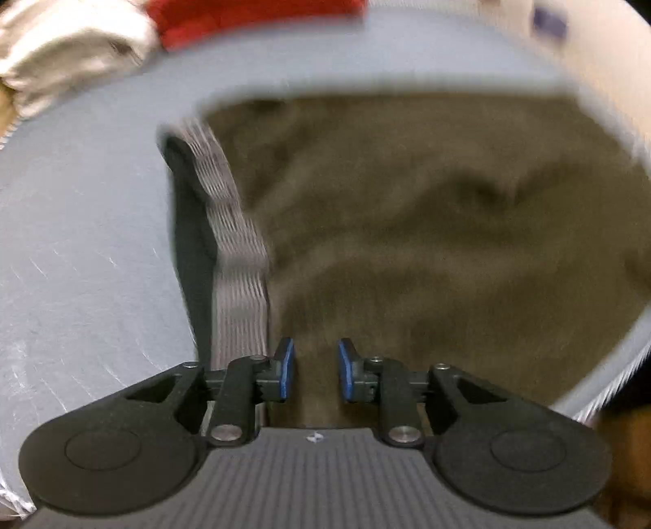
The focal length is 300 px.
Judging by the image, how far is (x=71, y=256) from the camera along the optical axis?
26.0 cm

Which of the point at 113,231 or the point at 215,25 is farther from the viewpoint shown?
the point at 215,25

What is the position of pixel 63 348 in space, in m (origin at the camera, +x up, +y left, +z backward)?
(-0.075, 0.245, -0.209)

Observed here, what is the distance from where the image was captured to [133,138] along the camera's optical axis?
358 millimetres

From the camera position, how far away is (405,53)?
0.49 m

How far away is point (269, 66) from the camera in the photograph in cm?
45.1

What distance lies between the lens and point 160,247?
262 millimetres

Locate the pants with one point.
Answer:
[406, 244]

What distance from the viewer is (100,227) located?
10.92 inches

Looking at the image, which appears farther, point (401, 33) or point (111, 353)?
point (401, 33)

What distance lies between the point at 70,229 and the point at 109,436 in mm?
354

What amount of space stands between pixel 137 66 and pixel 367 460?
87.3 cm

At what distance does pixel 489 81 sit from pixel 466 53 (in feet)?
0.56

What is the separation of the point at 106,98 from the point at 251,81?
35.2 centimetres

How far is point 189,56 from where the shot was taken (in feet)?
1.70

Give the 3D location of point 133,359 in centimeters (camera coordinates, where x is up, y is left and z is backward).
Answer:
(-7.3, 15.1, -21.0)

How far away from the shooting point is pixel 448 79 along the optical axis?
43.6cm

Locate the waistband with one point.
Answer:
[236, 244]

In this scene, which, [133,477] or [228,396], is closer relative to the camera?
[133,477]
